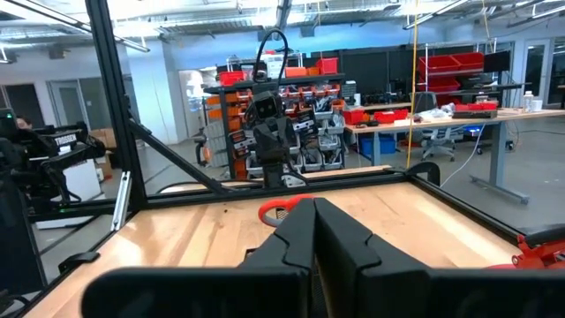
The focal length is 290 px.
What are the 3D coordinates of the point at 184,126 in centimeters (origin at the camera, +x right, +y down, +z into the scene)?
(-166.8, -54.6, 478.7)

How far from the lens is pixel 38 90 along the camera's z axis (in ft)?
13.660

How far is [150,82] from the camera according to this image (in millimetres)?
4569

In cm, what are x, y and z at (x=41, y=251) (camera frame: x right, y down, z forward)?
(-184.3, 70.1, 216.0)

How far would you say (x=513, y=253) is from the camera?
0.414 m

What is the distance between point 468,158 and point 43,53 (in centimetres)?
592.3

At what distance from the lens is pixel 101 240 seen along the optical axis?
56.7cm

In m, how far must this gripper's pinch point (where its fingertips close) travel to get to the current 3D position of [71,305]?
0.454

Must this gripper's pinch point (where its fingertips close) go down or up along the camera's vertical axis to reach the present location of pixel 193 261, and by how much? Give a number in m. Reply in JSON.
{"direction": "down", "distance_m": 0.151}

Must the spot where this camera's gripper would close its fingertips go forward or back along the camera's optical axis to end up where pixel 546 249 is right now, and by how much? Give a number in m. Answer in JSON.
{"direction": "forward", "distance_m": 0.152}

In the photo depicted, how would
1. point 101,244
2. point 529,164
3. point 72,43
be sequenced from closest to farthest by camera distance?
point 101,244 → point 529,164 → point 72,43

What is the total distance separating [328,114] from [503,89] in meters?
2.610

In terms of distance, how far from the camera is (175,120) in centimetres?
468.9

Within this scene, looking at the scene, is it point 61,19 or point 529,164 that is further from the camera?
point 61,19

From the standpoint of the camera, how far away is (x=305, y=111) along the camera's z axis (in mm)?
2128

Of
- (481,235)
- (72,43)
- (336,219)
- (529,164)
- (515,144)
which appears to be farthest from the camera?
(72,43)

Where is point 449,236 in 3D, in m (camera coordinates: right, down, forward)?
(0.278, 0.129, 0.475)

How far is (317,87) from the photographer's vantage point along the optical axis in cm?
213.1

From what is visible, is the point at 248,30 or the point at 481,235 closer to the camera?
the point at 481,235

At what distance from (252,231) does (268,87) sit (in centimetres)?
30.1

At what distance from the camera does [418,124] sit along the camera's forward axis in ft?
7.007

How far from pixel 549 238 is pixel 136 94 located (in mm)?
5150

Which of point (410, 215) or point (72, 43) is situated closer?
point (410, 215)

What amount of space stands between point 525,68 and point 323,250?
18.805 feet

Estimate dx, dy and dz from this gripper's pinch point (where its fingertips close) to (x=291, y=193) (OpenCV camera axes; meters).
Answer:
(0.010, 0.070, 0.626)

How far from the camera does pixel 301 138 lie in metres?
2.154

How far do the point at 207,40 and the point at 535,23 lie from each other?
16.343 ft
